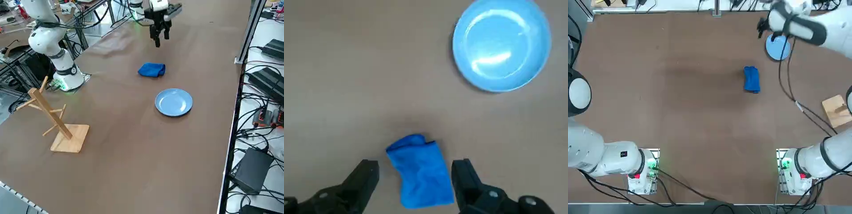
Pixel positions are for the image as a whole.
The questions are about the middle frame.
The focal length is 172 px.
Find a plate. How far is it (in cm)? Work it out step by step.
Position in the image: (501, 44)
Opposite edges: (452, 46), (551, 46)
Apparent span = 551 - 452 = 99 px
Physical span ≈ 20.1 cm
Distance from the camera = focal length · physical span / apparent span = 172 · 20.1 / 99 = 34.9 cm
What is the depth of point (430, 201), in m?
0.369
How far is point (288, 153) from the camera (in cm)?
39.9
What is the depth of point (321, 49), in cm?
38.2
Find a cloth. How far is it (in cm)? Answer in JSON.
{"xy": [423, 178], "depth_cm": 36.5}
